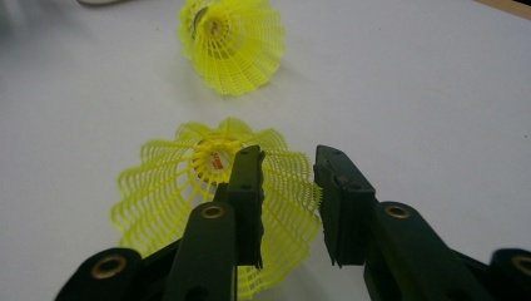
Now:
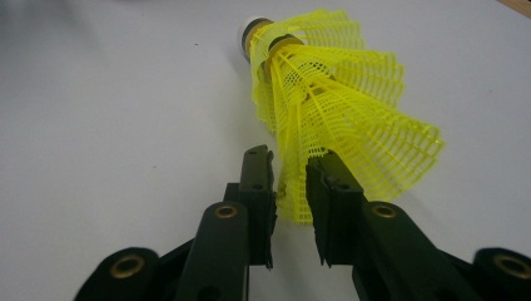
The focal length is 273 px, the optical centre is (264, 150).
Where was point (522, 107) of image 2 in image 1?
[405, 35]
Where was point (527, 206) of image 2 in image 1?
[401, 89]
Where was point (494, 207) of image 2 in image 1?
[377, 92]
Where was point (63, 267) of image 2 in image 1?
[77, 156]
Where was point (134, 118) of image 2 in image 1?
[117, 76]
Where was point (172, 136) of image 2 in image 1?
[145, 82]
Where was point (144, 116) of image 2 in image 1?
[124, 74]
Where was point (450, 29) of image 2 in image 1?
out of view
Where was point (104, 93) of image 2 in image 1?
[94, 65]
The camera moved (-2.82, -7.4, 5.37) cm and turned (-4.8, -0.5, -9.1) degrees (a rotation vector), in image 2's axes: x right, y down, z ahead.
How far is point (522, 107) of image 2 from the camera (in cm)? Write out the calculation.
Same point in image 1: (405, 35)
Lens distortion: small
Corrected for the turn = (405, 35) rotated by (4.8, 0.5, 9.1) degrees = (432, 32)
Disparity in x = 432 − 522 = -90 px
Pixels from centre = 432 − 264 = 168 px
Depth = (focal length × move right − pixels from centre × move ahead) ÷ disparity = (273 × (-2.82) − 168 × 5.37) ÷ (-90) = (-769.86 − 902.16) ÷ (-90) = -1672.02 ÷ (-90) = 18.6 cm
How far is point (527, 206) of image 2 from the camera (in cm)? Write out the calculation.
Same point in image 1: (401, 89)
Lens distortion: small
Corrected for the turn = (401, 89) rotated by (4.8, 0.5, 9.1) degrees = (417, 88)
Disparity in y = 88 − 206 = -118 px
Pixels from centre = 88 − 150 = -62 px
Depth = (focal length × move down − pixels from centre × move ahead) ÷ disparity = (273 × (-7.4) − (-62) × 5.37) ÷ (-118) = (-2020.2 − (-332.94)) ÷ (-118) = -1687.26 ÷ (-118) = 14.3 cm
